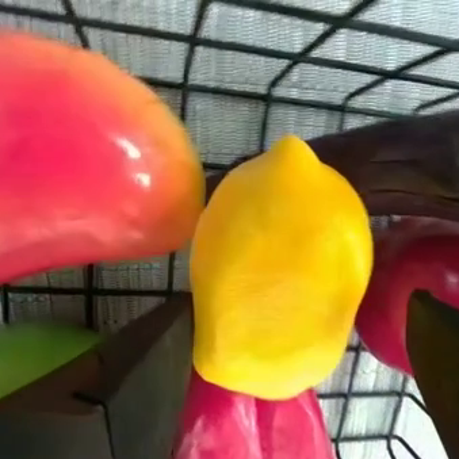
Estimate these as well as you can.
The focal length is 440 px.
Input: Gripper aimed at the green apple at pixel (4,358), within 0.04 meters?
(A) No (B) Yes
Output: A
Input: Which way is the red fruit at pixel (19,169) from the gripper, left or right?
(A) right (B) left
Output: B
